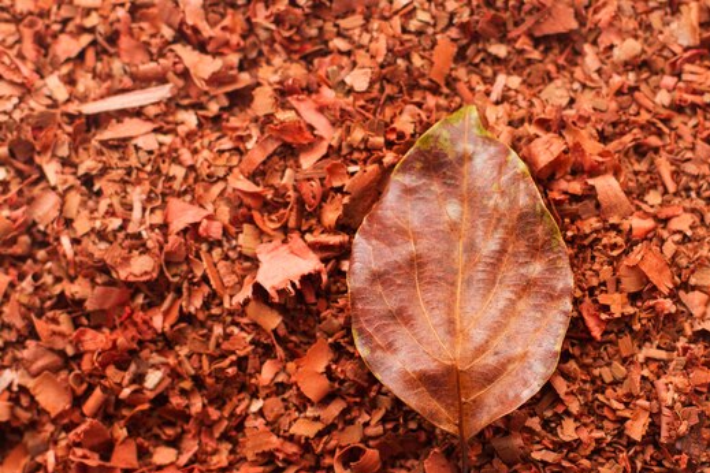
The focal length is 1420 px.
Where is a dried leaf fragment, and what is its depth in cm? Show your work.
Pixel: (461, 279)
Edges: (458, 112), (464, 435)
Span in the image = √((464 - 458)² + (435 - 112)²) = 323 px
Real span ≈ 7.2 cm
Distance from the camera = focal length × real span / span in the image = 1420 × 7.2 / 323 = 31.7 cm
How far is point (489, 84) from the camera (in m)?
0.344
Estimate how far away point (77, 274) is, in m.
0.341
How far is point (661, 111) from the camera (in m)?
0.341
